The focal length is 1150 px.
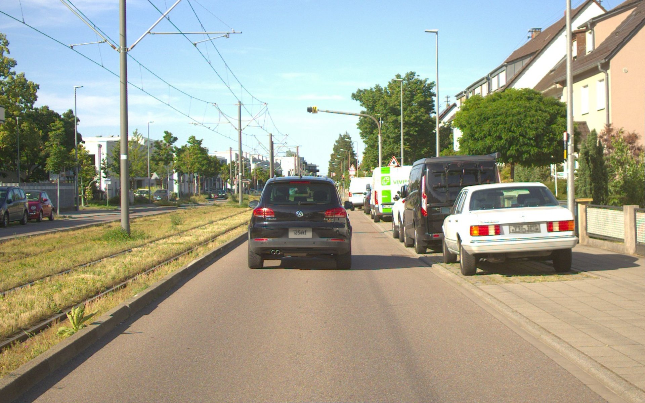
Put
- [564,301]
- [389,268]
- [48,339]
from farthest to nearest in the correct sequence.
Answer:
[389,268] → [564,301] → [48,339]

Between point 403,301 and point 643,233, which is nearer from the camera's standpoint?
point 403,301

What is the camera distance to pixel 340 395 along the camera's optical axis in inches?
323

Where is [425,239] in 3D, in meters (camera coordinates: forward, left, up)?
(24.89, -2.28, -0.90)

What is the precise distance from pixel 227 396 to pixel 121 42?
1006 inches

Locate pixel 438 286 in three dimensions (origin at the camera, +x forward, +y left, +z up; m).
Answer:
(16.84, -1.73, -1.30)

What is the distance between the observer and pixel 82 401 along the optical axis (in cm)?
799

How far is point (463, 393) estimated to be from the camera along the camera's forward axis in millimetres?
8226

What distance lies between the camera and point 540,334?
1147 centimetres

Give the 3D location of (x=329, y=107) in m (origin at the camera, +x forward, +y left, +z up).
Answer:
(62.81, -0.47, 4.88)

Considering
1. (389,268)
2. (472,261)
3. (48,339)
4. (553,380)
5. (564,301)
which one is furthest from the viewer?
(389,268)

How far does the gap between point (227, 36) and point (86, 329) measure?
2249cm

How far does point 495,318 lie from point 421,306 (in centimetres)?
144

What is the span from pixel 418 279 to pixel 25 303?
651 cm

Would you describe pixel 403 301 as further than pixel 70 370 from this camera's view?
Yes

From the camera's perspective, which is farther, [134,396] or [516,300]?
[516,300]

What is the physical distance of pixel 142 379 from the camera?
8.93 metres

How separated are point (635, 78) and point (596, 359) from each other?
124 feet

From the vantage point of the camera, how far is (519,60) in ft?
240

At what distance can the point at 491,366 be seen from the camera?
952cm

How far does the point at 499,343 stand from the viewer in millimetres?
10847

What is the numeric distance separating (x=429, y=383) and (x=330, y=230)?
1066 centimetres

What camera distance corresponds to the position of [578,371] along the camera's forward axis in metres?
9.46
